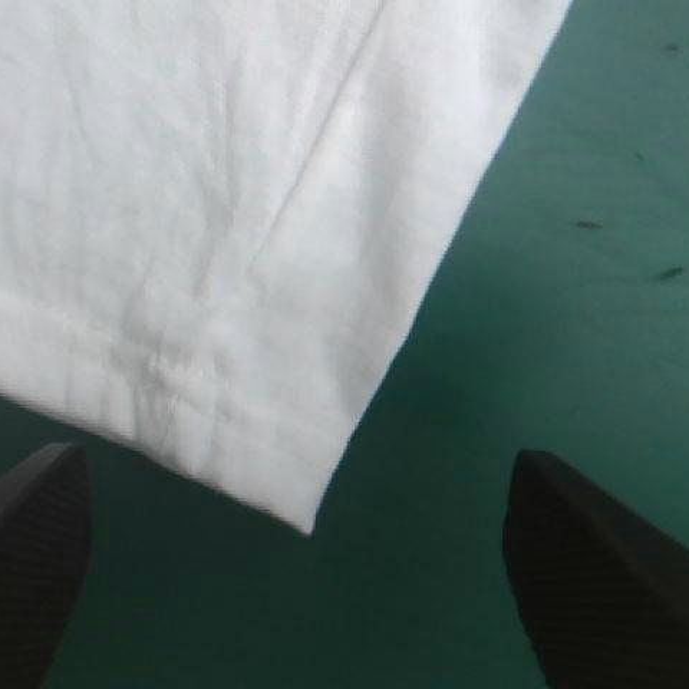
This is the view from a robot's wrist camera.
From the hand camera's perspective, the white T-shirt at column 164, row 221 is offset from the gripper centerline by 4.0 centimetres up.
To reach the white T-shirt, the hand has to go left.
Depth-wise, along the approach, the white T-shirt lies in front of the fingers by 3.4 centimetres.
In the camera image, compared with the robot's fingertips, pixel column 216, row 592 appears lower.
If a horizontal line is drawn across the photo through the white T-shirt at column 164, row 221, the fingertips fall below it.
